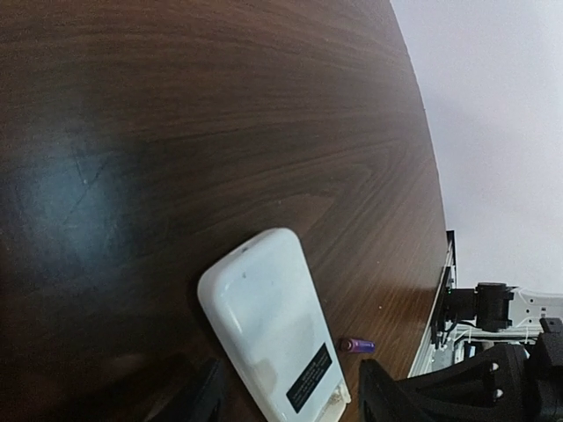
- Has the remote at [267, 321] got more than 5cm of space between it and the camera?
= Yes
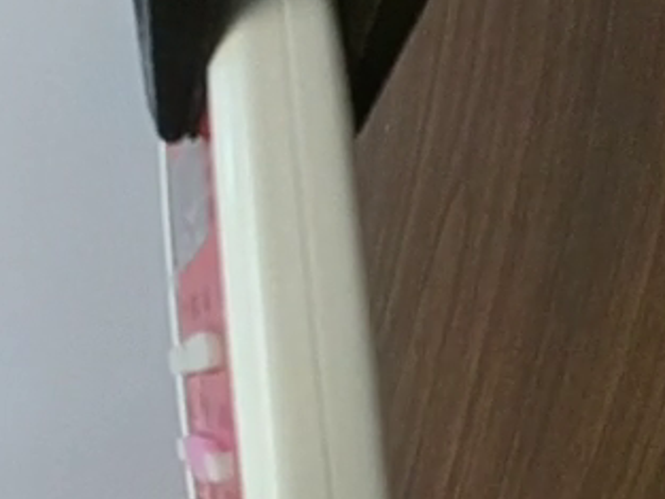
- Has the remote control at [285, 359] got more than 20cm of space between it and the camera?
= No
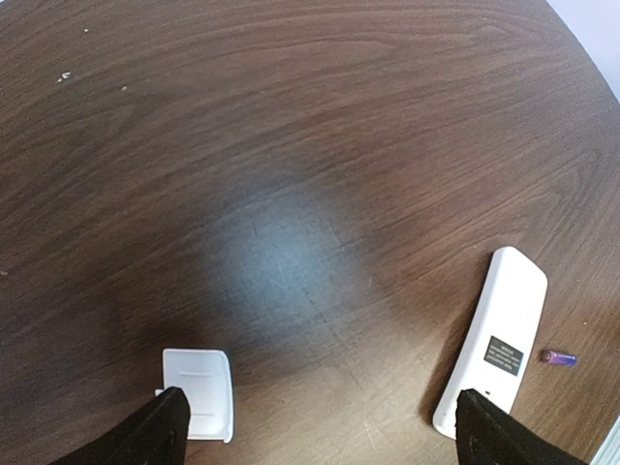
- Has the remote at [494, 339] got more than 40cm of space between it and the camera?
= No
